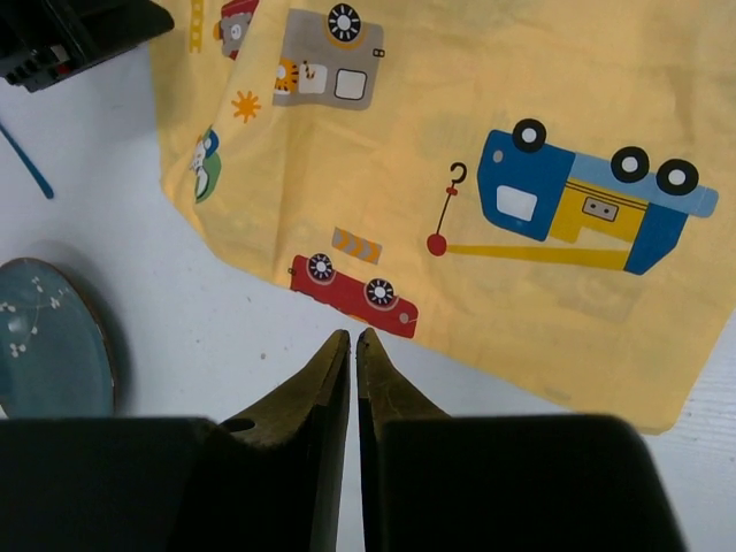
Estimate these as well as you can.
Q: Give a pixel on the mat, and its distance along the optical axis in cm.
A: (460, 115), 27.0 cm
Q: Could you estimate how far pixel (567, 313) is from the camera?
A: 26.4 cm
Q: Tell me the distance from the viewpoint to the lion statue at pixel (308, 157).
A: not in view
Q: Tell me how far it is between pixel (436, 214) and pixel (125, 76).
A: 29.6 cm
